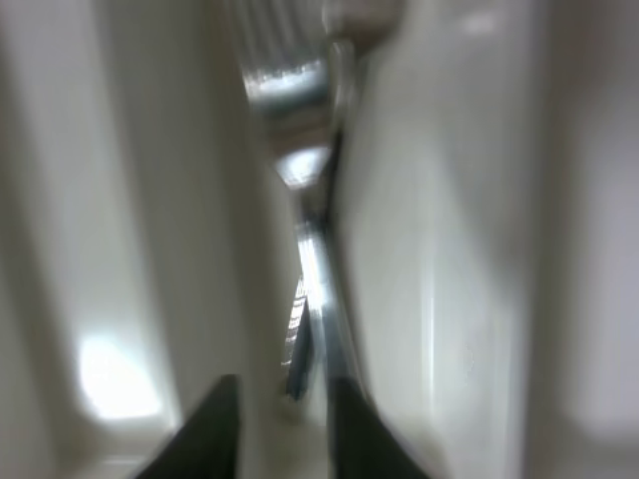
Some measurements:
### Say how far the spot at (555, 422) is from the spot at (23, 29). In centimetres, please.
25.8

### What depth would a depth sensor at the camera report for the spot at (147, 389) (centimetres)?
19.0

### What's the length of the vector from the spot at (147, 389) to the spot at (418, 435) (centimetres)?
12.1

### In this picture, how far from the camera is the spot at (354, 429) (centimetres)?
6.9

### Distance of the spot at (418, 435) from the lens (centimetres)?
18.7

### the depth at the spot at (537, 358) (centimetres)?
17.4

